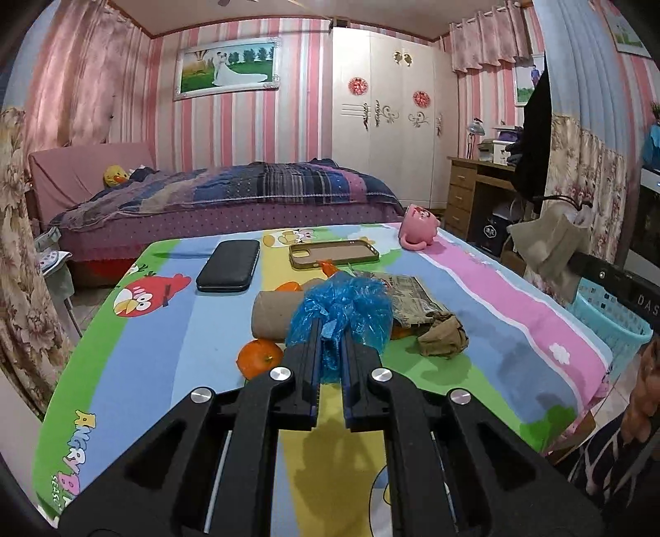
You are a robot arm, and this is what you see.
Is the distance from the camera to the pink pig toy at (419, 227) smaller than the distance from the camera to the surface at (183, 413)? No.
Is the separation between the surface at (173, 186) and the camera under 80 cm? No.
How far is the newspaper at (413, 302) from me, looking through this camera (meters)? 0.278 m.
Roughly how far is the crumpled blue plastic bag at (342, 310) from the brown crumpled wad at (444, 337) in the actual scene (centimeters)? 13.2 cm.
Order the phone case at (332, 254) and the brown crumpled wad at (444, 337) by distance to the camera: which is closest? The brown crumpled wad.
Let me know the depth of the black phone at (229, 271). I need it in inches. 14.1 in.
